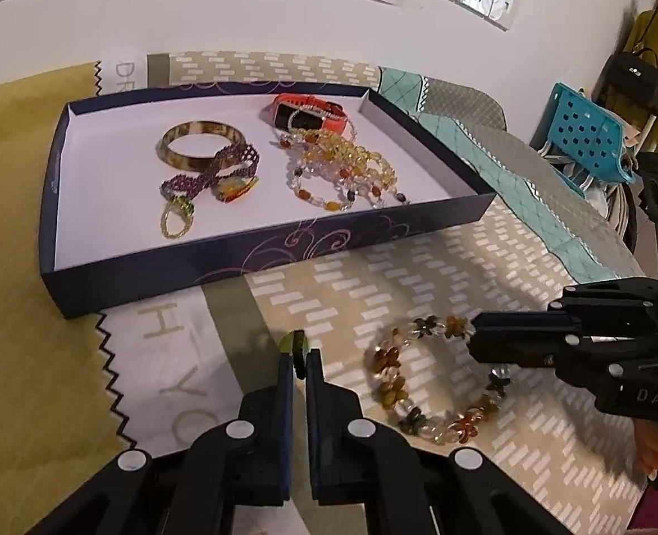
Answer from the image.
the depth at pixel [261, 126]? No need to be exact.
roughly 10 inches

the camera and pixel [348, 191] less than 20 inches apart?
yes

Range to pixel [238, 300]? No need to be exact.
roughly 6 inches

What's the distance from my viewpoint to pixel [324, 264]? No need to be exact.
roughly 7 inches

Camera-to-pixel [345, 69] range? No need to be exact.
roughly 15 inches

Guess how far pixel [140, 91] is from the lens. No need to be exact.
roughly 9 inches

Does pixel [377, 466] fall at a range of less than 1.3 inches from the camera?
no

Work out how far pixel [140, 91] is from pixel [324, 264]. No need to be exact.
roughly 8 inches

